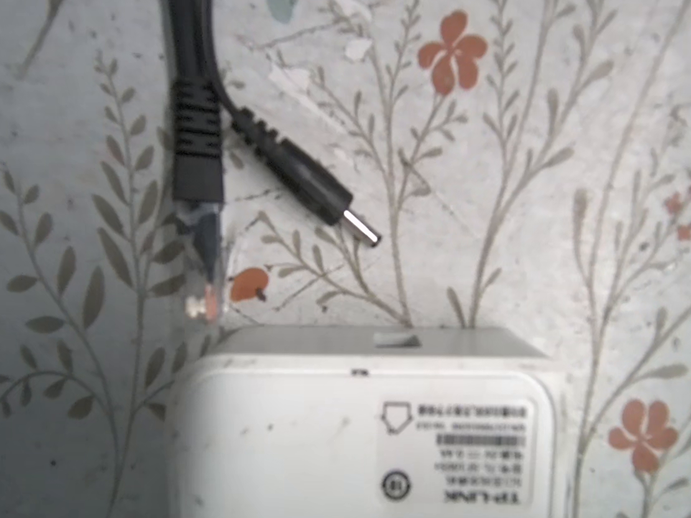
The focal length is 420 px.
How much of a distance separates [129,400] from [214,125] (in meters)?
0.061

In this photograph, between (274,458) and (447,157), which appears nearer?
(274,458)

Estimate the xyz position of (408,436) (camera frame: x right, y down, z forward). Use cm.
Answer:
(1.0, 2.6, 6.2)

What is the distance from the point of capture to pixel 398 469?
63 millimetres

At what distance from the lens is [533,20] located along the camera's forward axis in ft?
0.288

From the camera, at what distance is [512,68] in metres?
0.088

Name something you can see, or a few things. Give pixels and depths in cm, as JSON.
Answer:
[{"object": "white plastic switch box", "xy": [361, 499], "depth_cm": 6.3}]

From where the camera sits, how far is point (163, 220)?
94mm

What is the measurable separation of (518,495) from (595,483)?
0.142ft

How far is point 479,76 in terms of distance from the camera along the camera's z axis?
0.292ft

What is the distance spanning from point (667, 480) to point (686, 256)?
0.048m

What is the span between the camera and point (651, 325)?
3.47 inches

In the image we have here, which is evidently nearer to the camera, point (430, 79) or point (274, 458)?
point (274, 458)

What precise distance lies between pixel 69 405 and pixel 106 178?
49mm

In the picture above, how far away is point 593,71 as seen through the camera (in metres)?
0.087

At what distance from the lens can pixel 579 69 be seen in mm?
87

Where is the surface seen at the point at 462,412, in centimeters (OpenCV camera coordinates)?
(1.8, 2.2, 6.2)
